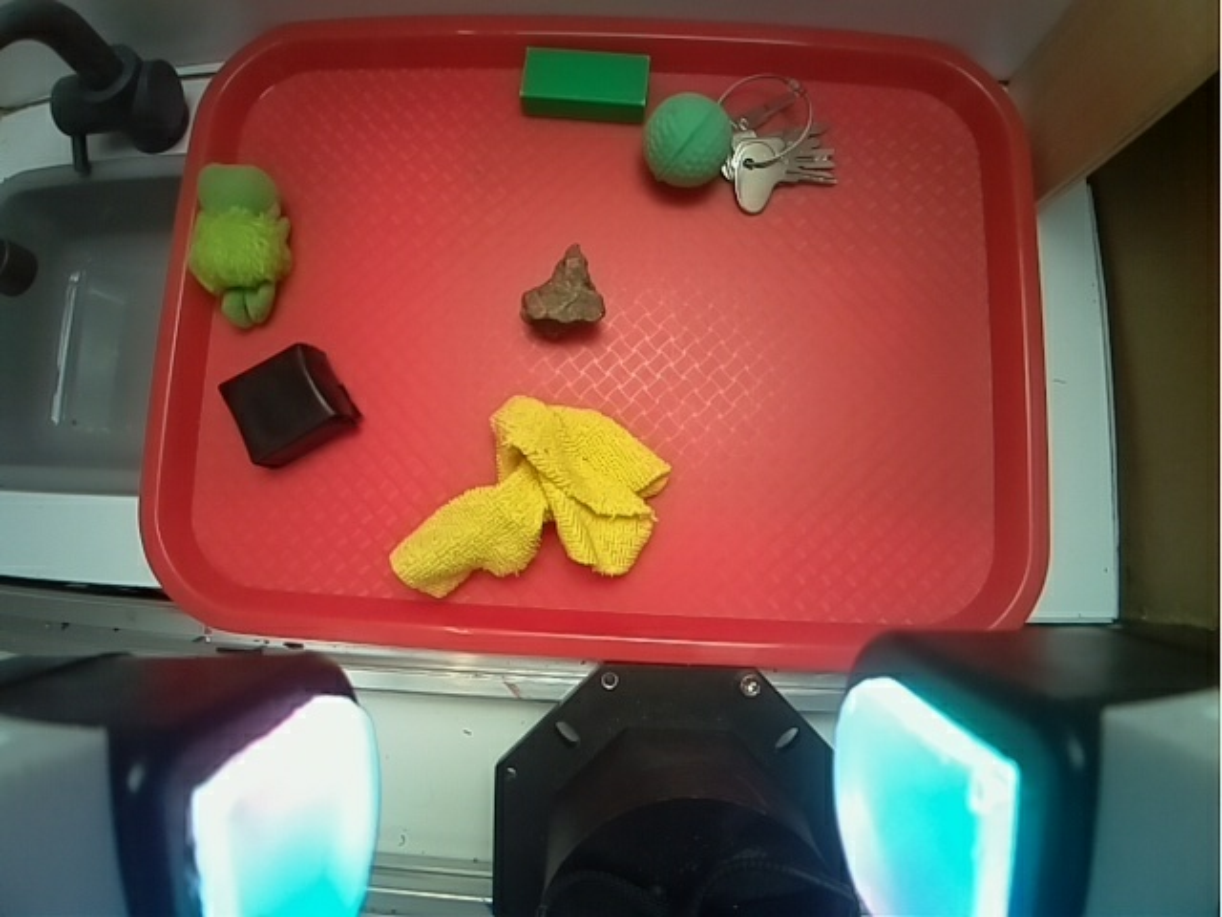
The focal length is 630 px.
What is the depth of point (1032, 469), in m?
0.27
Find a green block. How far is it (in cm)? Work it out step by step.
Position in the image: (585, 85)
Edges: (522, 81), (648, 90)
Span in the image = sqrt((648 - 522)^2 + (90 - 81)^2) = 126 px
Real span ≈ 6.1 cm
Depth = focal length * real span / span in the image = 630 * 6.1 / 126 = 30.5 cm
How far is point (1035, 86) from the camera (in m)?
0.28
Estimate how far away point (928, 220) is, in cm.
29.6
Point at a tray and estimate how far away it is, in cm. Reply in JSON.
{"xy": [1012, 383], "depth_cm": 28.1}
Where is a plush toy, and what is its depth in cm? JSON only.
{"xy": [235, 243], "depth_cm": 27.9}
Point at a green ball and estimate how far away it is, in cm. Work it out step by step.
Position in the image: (688, 140)
Edges: (688, 92), (688, 188)
Span in the image = 188 - 92 = 96 px
Real span ≈ 4.2 cm
Depth = focal length * real span / span in the image = 630 * 4.2 / 96 = 27.6 cm
